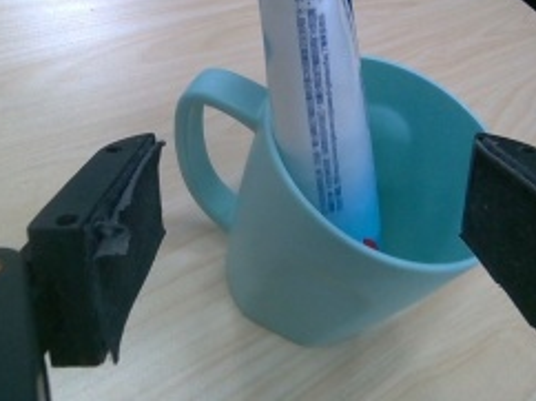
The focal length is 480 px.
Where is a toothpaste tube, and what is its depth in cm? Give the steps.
Location: (313, 58)
Endpoints: (267, 64), (357, 53)
Size in the image = √((357 - 267)² + (64 - 53)²) = 91 px
Physical size ≈ 2.5 cm
Distance = focal length × physical size / size in the image = 480 × 2.5 / 91 = 13.2 cm
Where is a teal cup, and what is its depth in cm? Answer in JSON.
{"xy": [320, 286], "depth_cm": 15.5}
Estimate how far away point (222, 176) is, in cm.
25.9
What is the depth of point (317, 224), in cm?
13.2
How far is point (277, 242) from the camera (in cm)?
15.3
